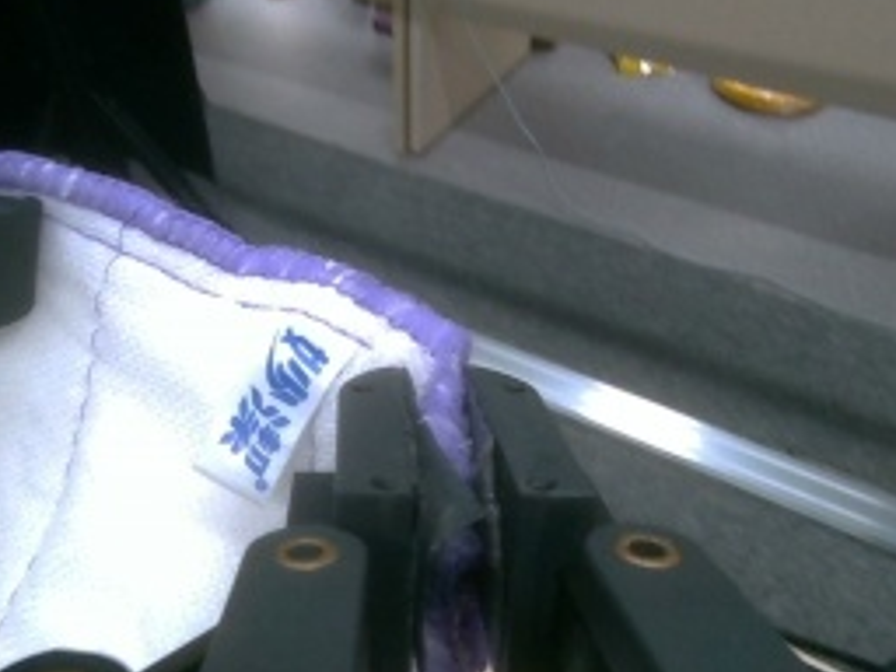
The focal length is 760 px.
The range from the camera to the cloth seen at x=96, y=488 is 124mm.
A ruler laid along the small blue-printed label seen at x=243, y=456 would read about 27mm.
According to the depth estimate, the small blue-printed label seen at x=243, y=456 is 108mm from the camera.
